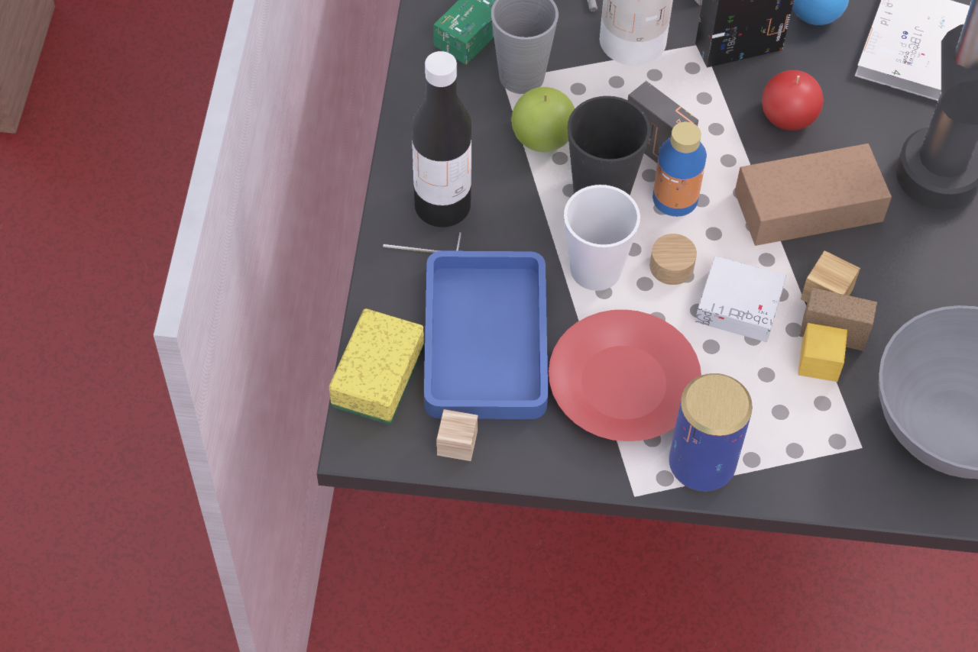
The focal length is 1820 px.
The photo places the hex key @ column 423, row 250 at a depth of 1.90 m.
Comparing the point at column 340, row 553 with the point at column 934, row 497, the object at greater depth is the point at column 340, row 553.
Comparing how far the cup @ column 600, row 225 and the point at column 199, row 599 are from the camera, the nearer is the cup @ column 600, row 225.
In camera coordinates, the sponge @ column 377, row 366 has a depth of 1.79 m.
